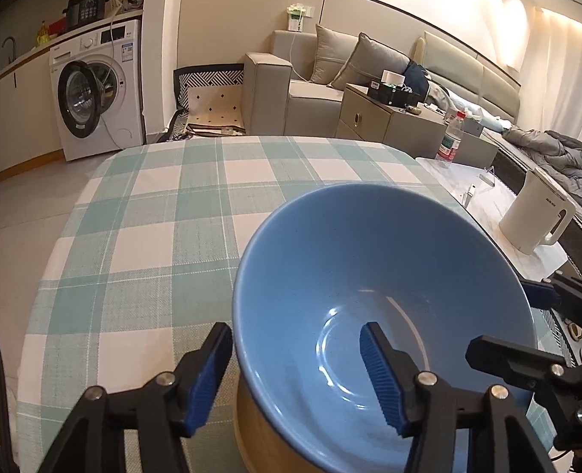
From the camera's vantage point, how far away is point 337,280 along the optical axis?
168 mm

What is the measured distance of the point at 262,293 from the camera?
4.62 inches

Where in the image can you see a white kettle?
(538, 223)

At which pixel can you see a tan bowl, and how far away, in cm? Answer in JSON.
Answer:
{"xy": [281, 471], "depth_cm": 12.0}

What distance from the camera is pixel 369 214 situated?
0.167 meters

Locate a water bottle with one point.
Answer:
[450,139]

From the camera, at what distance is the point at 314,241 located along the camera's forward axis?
154 millimetres

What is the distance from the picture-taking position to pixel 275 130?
138.3 cm

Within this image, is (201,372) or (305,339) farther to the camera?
(305,339)

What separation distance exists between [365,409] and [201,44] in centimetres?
216.2

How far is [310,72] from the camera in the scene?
1.668 m

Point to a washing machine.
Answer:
(93,99)

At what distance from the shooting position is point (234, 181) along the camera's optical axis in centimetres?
38.5

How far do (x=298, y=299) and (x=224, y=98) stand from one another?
209.4 centimetres

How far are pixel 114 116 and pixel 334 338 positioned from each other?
1.699m

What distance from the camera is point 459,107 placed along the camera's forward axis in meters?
1.567

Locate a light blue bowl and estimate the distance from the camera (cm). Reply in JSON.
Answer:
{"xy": [384, 300], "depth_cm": 17.5}

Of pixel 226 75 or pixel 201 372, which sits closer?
pixel 201 372

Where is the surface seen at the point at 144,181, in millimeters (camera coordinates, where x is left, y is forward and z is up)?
(233, 365, 91)

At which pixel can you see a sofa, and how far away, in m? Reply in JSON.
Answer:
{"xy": [298, 90], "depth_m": 1.361}

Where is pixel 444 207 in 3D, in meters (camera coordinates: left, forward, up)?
(-0.105, 0.157, 0.022)

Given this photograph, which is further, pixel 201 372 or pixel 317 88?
pixel 317 88

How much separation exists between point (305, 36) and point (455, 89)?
1.541 meters
